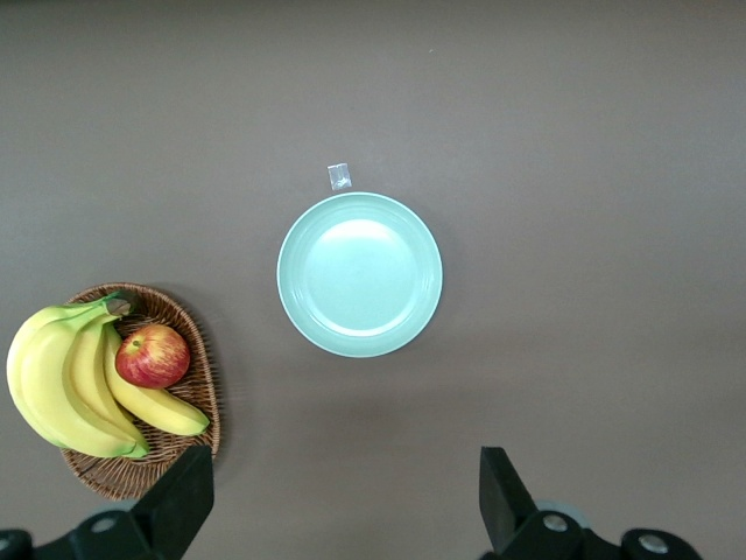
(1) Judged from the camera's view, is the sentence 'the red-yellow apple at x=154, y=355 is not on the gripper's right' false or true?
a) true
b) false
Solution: a) true
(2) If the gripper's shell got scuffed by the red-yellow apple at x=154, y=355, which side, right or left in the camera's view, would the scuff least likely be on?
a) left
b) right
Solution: b) right
